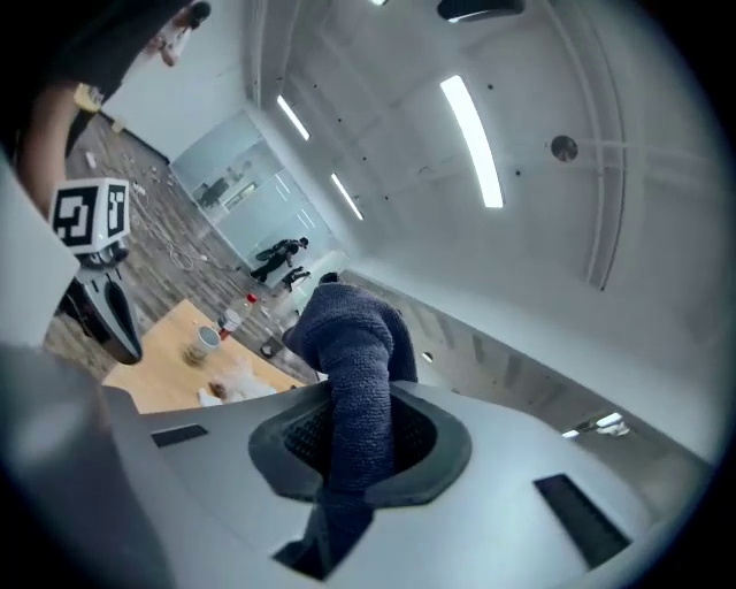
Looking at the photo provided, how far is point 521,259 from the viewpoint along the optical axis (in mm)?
2054

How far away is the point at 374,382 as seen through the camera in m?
0.078

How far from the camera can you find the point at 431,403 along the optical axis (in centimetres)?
7.3

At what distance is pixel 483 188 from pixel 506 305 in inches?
57.17

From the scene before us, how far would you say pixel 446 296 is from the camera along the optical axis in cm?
255.8

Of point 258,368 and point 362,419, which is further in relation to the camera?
point 258,368

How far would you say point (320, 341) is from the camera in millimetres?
86

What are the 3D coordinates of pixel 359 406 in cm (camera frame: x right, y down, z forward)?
(-0.3, 5.4, 7.4)

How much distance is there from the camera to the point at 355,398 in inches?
2.94

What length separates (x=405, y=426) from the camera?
0.239 ft

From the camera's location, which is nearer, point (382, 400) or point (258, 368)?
point (382, 400)

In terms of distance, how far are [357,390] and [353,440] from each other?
1.01 inches

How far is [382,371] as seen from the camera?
83 millimetres

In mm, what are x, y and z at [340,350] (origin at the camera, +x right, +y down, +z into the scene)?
(-12, 28, 81)

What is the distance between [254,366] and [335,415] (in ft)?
2.296

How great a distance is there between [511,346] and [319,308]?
2.263m

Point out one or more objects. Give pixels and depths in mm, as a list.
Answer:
- cloth (351, 346): 80 mm

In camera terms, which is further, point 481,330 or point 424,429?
point 481,330
